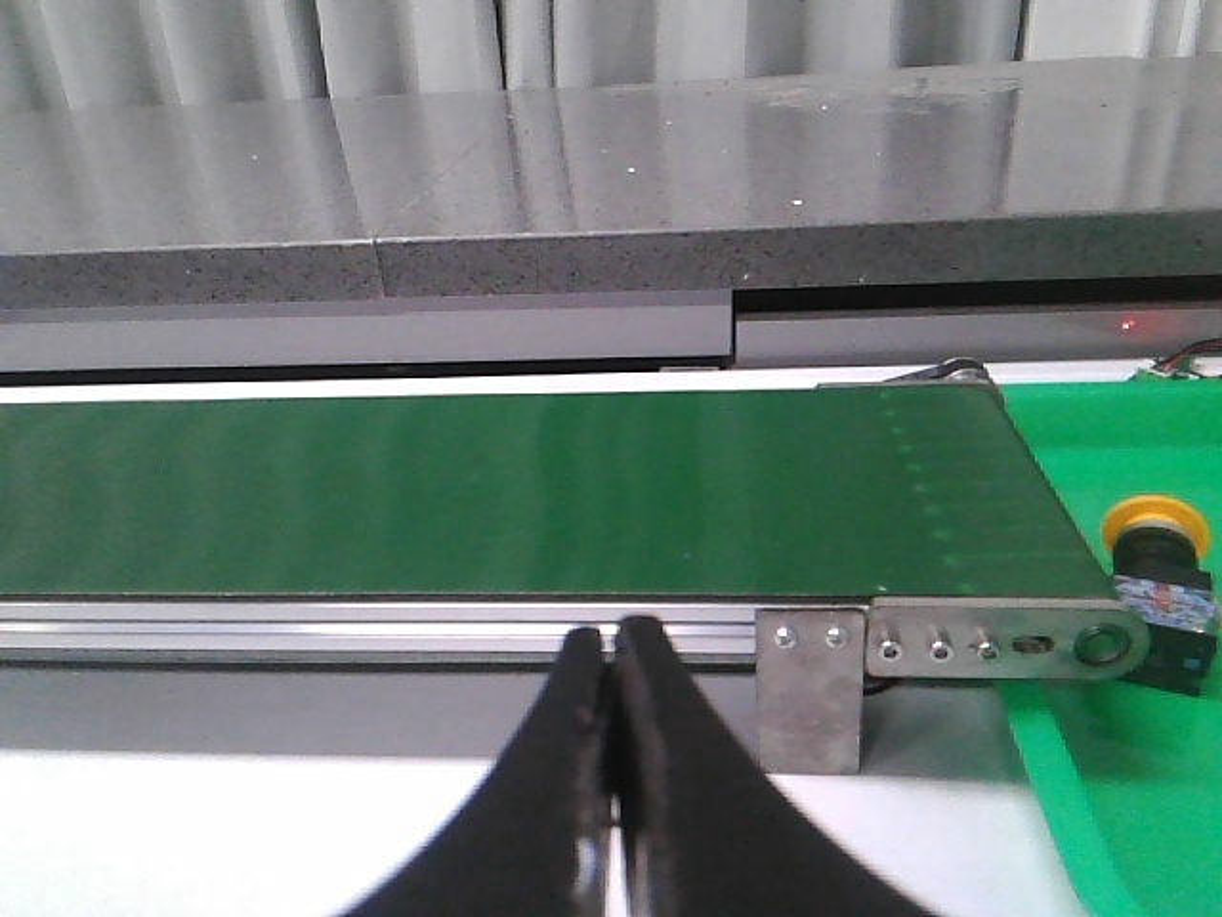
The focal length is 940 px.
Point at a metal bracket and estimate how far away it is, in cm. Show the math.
Position in the image: (810, 686)
Opposite edges: (757, 691), (863, 691)
Apparent span = 863 - 757 = 106 px
Physical span ≈ 3.4 cm
Distance from the camera = focal length * physical span / apparent span = 940 * 3.4 / 106 = 30.2 cm
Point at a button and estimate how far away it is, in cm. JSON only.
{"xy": [1158, 564], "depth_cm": 35.5}
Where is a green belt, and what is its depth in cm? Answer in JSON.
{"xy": [476, 495], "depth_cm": 35.6}
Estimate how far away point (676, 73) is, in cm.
115.0
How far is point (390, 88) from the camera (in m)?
1.20
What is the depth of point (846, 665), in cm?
29.7
